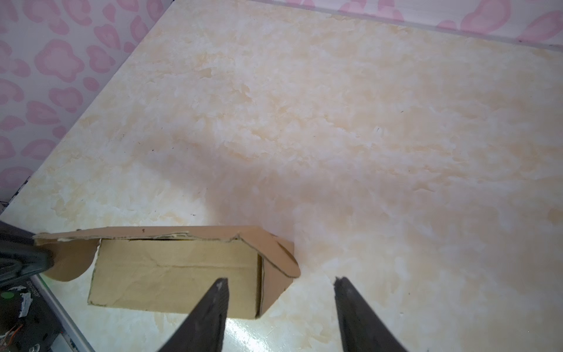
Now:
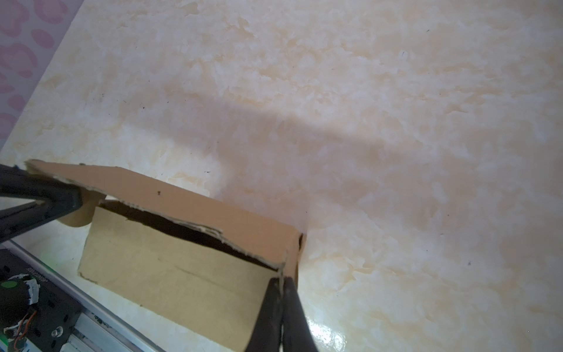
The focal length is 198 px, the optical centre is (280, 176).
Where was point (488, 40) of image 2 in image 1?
[457, 126]
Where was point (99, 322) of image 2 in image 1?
[72, 346]
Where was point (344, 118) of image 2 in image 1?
[319, 182]
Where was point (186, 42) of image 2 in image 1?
[197, 99]
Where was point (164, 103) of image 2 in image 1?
[170, 149]
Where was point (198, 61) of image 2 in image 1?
[204, 116]
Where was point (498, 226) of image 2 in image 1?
[459, 314]
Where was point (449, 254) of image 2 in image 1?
[407, 336]
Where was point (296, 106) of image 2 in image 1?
[278, 166]
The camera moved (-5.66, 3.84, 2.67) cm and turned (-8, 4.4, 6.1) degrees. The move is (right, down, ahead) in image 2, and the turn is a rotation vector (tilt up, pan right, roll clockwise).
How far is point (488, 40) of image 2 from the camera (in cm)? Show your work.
Same point in image 1: (457, 126)
Lens distortion: small, but non-square pixels can throw off triangulation
Depth: about 27.1 cm
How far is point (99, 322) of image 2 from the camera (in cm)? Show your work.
Same point in image 1: (72, 346)
Lens distortion: small, but non-square pixels can throw off triangulation
Depth: about 29.6 cm
